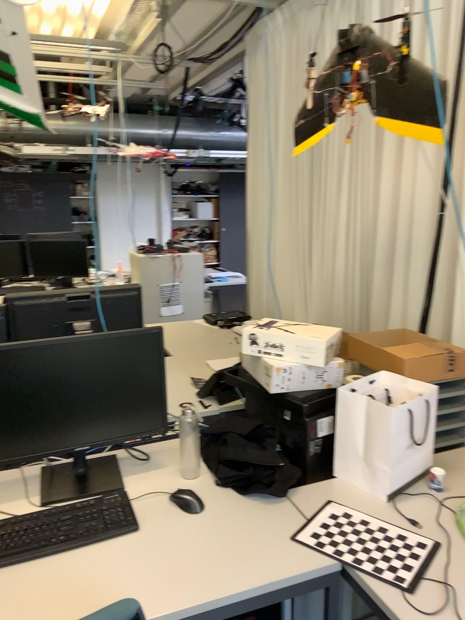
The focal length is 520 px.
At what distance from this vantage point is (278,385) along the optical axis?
170 centimetres

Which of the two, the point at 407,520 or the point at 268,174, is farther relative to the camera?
the point at 268,174

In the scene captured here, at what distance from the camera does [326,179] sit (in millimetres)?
2975

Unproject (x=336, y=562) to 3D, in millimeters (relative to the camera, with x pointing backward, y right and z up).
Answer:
(-1277, 260, -641)

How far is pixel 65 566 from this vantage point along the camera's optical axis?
1.25m

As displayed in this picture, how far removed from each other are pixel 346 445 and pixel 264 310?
2.36 metres

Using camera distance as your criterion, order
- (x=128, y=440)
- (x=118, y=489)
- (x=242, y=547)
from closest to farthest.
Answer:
(x=242, y=547) < (x=118, y=489) < (x=128, y=440)

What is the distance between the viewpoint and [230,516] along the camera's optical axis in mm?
1456

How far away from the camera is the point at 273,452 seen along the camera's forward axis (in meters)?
1.63

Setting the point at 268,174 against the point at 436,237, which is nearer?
the point at 436,237

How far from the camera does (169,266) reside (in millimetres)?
4688

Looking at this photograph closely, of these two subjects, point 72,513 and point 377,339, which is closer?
point 72,513

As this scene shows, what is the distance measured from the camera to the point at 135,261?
15.2ft

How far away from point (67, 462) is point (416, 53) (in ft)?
6.65

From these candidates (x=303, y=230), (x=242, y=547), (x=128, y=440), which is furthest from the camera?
(x=303, y=230)

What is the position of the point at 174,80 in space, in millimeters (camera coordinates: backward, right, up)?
(-4777, -529, 2069)

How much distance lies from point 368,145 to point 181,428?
5.50 ft

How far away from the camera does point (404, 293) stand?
2451mm

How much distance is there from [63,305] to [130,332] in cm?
61

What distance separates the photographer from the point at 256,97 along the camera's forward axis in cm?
376

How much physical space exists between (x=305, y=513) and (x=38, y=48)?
4183 millimetres

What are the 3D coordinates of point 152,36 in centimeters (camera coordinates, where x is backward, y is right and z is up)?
(-399, -61, 207)

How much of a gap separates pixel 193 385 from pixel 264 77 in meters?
2.30
